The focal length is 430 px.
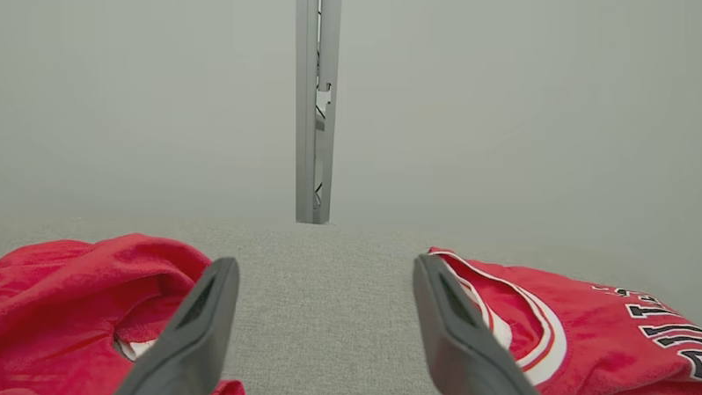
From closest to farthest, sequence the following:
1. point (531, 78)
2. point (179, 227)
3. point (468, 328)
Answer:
1. point (468, 328)
2. point (179, 227)
3. point (531, 78)

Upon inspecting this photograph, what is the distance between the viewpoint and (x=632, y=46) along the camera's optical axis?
673mm

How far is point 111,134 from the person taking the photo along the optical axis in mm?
726

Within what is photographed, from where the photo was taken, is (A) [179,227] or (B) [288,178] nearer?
(A) [179,227]

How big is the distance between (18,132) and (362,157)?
0.619 m

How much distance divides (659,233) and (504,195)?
280 mm

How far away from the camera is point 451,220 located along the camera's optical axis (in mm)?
807

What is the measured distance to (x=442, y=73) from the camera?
2.301 feet

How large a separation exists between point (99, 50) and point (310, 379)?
25.32 inches

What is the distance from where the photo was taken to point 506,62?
0.692 metres

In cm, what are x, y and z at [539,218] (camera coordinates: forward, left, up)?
(79.4, -33.2, -3.8)

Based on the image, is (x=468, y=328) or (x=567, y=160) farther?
(x=567, y=160)

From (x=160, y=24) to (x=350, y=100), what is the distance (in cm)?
32.2

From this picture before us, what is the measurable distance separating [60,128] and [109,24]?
216 millimetres

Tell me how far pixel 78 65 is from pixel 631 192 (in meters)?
0.946

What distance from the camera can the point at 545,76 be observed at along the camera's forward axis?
27.48 inches

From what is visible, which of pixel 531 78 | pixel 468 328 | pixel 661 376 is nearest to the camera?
pixel 468 328

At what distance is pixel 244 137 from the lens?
0.730 m

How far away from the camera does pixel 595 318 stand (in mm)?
326

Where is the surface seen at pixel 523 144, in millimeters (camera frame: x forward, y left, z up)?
(743, -286, 87)

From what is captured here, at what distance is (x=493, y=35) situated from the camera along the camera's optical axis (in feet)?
2.220

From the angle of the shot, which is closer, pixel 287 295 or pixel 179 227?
pixel 287 295

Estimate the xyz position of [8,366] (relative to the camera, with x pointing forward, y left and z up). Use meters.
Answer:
(0.228, 0.195, -0.097)
